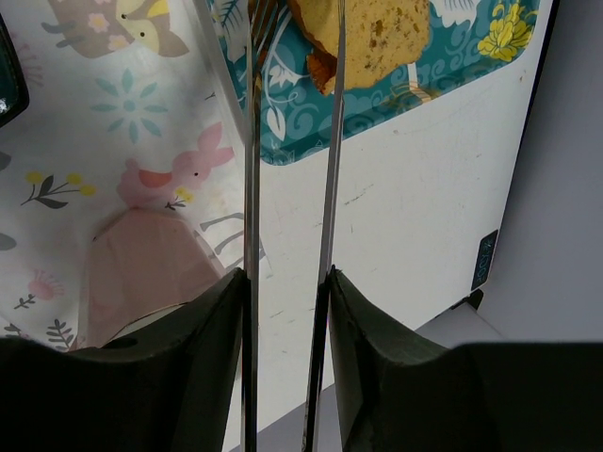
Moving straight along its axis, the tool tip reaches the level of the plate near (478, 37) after 23.3 cm.
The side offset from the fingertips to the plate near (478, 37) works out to 15.0 cm right.
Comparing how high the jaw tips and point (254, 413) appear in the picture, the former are higher.
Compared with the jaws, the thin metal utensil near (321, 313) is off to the right.
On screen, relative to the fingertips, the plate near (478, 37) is higher.
